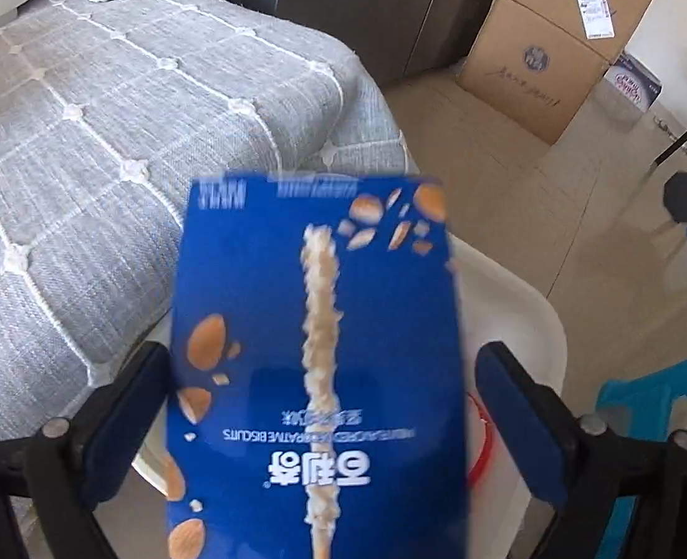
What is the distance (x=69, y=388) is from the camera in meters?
0.123

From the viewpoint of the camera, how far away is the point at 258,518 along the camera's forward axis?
84 millimetres

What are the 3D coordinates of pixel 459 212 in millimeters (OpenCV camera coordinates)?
(208, -116, 652)

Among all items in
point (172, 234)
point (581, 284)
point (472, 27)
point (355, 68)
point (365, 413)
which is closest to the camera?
point (365, 413)

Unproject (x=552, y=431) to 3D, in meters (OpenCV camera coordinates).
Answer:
(0.046, 0.034, 0.071)

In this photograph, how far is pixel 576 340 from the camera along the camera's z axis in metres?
0.583

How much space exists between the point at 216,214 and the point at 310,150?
0.133 m

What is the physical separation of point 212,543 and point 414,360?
0.075 metres

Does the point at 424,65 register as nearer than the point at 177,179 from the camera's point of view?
No

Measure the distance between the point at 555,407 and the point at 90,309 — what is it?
159mm

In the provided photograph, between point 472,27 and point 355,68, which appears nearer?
point 355,68

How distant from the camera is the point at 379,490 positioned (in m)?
0.090

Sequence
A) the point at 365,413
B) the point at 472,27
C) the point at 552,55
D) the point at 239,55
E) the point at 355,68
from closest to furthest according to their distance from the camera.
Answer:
the point at 365,413 → the point at 239,55 → the point at 355,68 → the point at 552,55 → the point at 472,27

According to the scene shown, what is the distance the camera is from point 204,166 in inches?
6.59

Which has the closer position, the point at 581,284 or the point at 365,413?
the point at 365,413

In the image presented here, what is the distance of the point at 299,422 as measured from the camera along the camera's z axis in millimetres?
95

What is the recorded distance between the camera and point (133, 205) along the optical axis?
0.484ft

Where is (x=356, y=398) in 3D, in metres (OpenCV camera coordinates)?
(0.004, 0.032, 0.099)

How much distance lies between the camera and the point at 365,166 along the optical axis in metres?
0.281

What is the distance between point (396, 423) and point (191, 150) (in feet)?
0.500

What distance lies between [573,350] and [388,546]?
625 mm

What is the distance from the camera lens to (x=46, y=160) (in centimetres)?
14.7

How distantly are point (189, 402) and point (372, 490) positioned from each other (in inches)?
2.13
